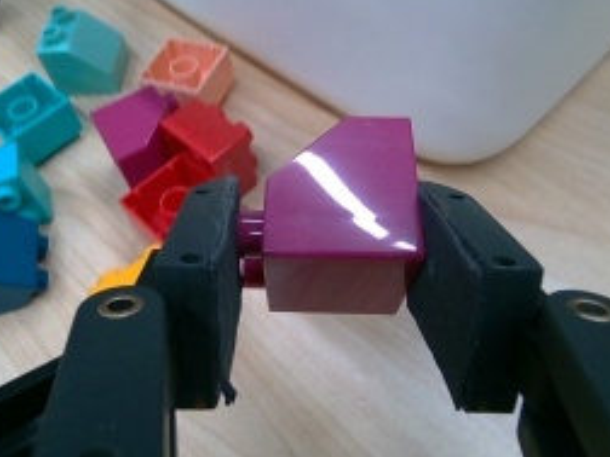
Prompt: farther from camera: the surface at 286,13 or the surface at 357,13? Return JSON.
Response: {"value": "surface at 286,13"}

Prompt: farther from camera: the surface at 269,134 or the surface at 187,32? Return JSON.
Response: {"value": "surface at 187,32"}

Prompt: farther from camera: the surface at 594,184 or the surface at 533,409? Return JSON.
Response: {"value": "surface at 594,184"}

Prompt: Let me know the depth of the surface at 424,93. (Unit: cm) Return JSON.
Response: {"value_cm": 18.1}

